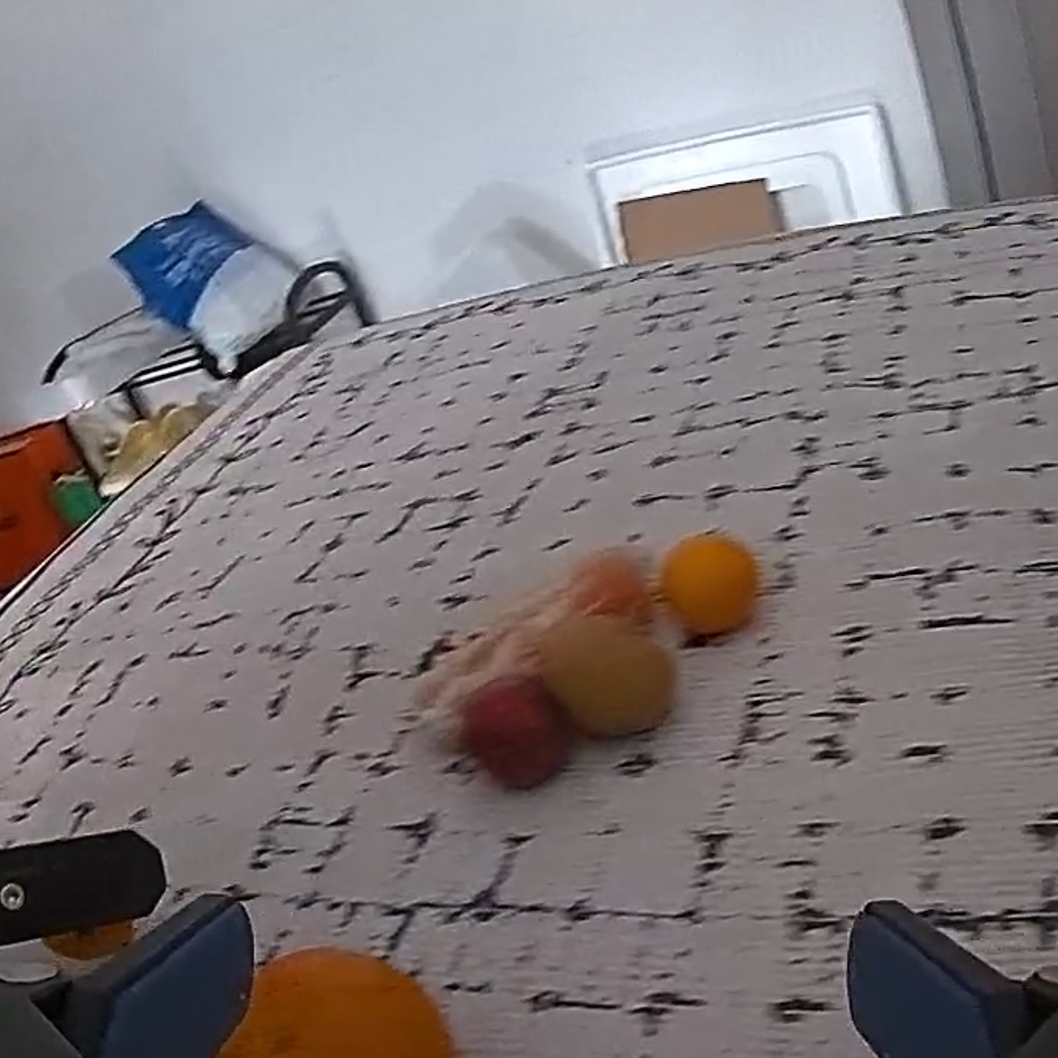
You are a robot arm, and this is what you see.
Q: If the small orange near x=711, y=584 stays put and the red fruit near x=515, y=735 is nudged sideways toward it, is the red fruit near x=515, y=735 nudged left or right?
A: right
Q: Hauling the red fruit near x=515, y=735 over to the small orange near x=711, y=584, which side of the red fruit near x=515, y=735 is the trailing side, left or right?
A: left
